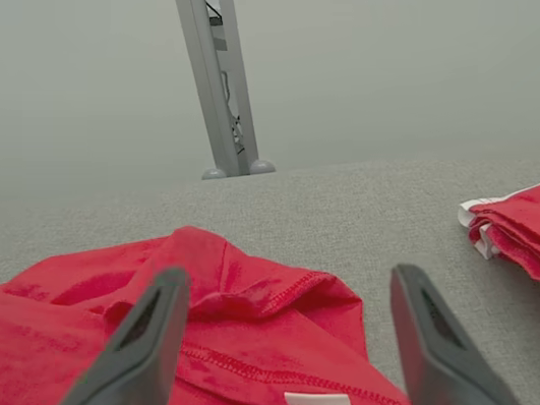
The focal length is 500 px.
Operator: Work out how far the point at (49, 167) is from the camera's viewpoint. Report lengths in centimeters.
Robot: 76.3 cm.
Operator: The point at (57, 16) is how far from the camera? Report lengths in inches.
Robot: 26.0 in.
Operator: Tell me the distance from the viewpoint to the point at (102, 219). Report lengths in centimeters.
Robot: 41.1 cm.
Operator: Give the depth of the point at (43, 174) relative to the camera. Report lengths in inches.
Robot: 30.2 in.
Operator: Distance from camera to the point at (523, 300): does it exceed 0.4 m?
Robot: No.
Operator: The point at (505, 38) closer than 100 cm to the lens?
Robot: Yes.
